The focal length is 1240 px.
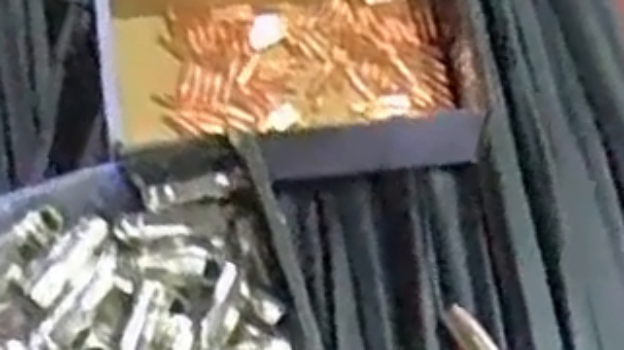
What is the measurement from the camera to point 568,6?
2.548ft

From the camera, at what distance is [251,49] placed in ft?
2.35

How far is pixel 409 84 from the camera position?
27.95 inches

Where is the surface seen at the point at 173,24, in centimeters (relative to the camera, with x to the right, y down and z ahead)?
(-8.0, -8.7, 71.9)

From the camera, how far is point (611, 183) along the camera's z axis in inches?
27.73

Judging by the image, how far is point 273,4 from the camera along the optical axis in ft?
2.40

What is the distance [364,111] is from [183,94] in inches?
4.00

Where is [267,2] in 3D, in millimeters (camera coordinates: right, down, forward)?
(-26, -101, 729)

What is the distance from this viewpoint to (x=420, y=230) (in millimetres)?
666

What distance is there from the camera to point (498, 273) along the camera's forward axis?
65.9 centimetres

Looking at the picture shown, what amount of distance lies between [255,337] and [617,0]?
1.139 ft

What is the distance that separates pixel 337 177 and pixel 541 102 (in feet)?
0.46

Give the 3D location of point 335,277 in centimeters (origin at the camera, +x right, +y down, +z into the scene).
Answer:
(1.2, 5.3, 65.0)

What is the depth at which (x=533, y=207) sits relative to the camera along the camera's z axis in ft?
2.26

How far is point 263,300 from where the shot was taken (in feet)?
1.96
